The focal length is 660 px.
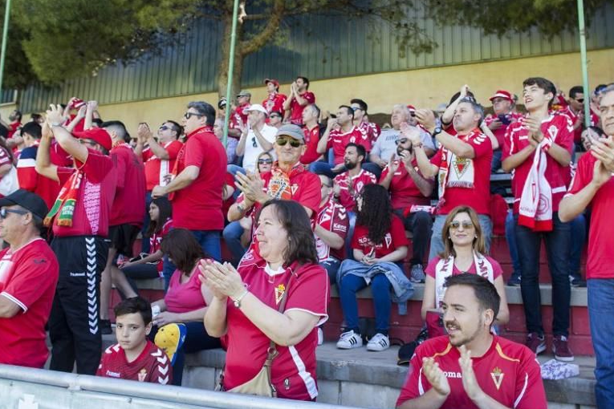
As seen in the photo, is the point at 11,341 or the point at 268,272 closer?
the point at 268,272

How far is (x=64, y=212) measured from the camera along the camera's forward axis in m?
5.04

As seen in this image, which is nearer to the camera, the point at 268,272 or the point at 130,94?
the point at 268,272

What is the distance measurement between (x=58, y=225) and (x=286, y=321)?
280 cm

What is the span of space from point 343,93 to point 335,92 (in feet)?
0.66

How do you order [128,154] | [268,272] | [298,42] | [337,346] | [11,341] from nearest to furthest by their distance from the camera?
1. [268,272]
2. [11,341]
3. [337,346]
4. [128,154]
5. [298,42]

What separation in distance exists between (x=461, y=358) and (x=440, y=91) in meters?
11.6

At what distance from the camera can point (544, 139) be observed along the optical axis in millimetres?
4851

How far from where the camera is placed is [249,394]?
2823mm

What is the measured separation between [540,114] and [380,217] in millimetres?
1625

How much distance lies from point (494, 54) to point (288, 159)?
935 centimetres

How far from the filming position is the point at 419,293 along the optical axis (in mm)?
5350

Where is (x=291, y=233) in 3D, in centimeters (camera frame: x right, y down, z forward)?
(-7, 14, 320)

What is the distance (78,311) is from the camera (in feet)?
15.8

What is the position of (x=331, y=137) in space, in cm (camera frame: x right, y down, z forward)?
(34, -91, 893)

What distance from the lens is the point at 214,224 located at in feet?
19.5

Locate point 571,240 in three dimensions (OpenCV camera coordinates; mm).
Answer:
(2103, 290, 5188)

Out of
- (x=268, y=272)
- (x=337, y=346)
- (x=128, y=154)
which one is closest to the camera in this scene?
(x=268, y=272)

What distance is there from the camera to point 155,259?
7.16 meters

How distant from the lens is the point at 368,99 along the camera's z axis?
14834 millimetres

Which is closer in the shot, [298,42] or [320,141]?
[320,141]

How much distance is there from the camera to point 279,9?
44.0 feet

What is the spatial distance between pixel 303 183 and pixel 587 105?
2.73m
